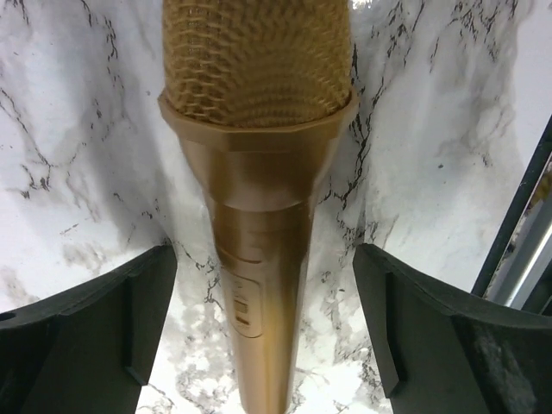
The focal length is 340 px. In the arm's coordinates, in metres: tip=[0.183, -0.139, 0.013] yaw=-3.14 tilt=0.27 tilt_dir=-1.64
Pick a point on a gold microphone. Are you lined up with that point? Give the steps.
Gold microphone: at (257, 99)
Spot straight below the gripper: (264, 253)
Error right in the image: about 0.002 m
Error up in the image: about 0.080 m
Image right, in the arm's axes = (cos(yaw), sin(yaw)) = (cos(-3.14), sin(-3.14)) = (-1.000, -0.002)
Image up, in the arm's axes = (-sin(yaw), cos(yaw)) = (0.002, -1.000)
Move = error right * image right + error up * image up = 0.002 * (-1.000, -0.002) + 0.080 * (0.002, -1.000) = (-0.002, -0.080) m
New position = tip + move = (0.183, -0.139) + (-0.002, -0.080) = (0.181, -0.219) m
Distance to move = sqrt((-0.002)^2 + (-0.080)^2) = 0.080 m
Lined up (within 0.02 m)? 0.080 >= 0.02, so no
